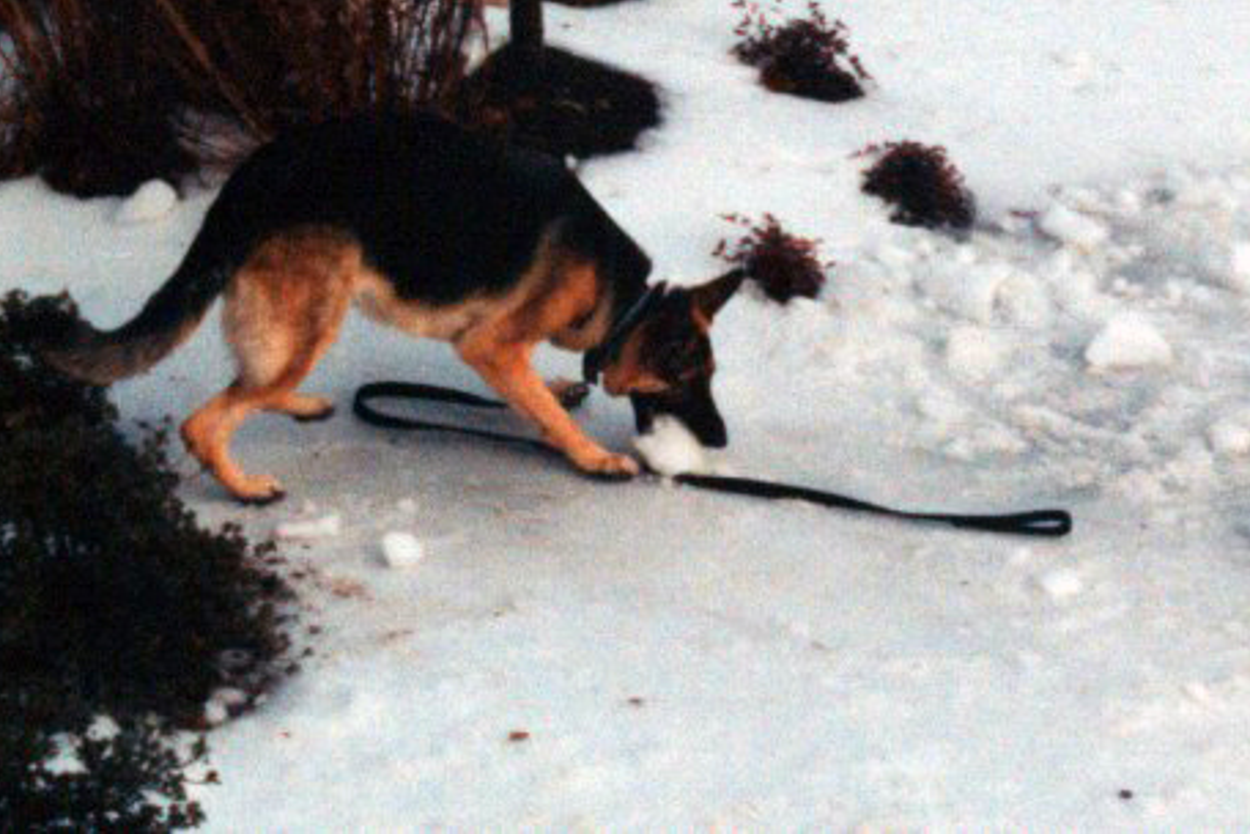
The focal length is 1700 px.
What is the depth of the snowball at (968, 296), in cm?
546.5
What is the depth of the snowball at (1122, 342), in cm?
507.0
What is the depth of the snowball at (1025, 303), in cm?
546.1
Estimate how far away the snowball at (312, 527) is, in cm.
425.2
